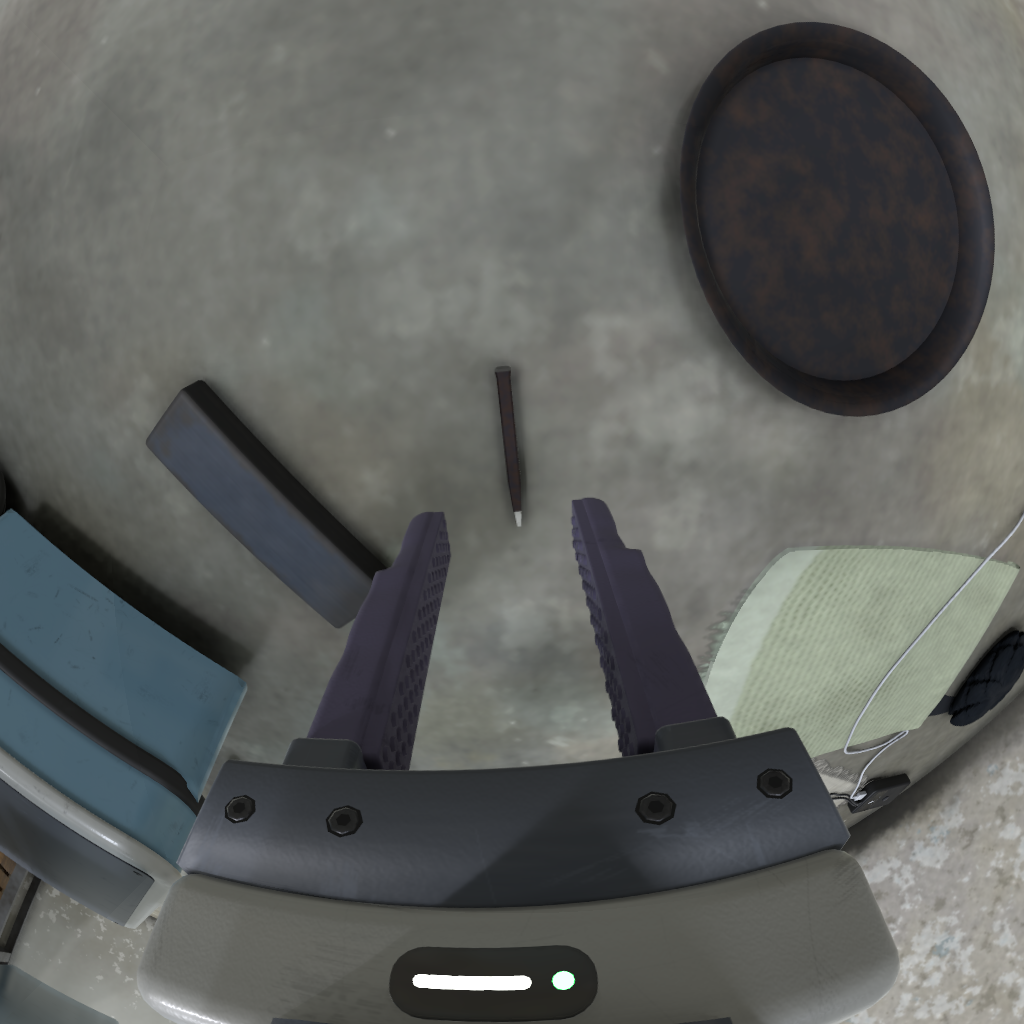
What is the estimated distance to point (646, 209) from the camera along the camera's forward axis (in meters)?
0.24

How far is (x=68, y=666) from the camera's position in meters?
0.24

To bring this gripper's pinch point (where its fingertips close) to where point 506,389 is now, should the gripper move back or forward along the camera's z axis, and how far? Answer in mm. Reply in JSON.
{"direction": "forward", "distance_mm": 116}

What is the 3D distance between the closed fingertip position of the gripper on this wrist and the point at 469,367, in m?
0.15

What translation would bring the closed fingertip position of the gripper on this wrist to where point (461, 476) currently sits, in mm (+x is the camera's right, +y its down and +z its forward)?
(-31, -28, 152)

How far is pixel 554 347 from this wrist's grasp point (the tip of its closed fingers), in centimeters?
15.3

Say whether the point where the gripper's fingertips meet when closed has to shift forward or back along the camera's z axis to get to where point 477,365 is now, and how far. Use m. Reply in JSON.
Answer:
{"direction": "forward", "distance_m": 0.118}

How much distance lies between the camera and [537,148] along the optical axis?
22.6 centimetres

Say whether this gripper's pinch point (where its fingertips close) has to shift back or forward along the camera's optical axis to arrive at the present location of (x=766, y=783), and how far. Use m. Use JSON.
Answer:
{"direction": "back", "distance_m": 0.118}

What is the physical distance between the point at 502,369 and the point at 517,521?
10.1cm

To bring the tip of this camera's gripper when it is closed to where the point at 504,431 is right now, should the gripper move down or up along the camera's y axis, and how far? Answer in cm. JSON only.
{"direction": "up", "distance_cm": 5.3}

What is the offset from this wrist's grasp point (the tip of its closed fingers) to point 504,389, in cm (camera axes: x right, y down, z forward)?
(-0.4, -7.5, 11.6)

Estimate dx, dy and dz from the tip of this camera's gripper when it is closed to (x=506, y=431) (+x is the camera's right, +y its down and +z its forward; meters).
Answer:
(-0.003, -0.053, 0.129)

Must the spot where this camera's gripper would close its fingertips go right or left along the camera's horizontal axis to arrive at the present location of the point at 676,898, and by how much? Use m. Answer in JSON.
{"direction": "right", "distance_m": 0.017}

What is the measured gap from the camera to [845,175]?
0.22 meters

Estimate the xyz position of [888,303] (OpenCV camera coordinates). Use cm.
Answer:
(25.1, -13.9, 25.6)

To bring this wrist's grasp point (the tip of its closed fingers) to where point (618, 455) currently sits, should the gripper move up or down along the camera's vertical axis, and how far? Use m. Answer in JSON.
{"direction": "up", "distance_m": 0.041}

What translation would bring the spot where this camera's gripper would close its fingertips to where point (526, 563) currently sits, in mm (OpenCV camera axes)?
(11, 30, 184)
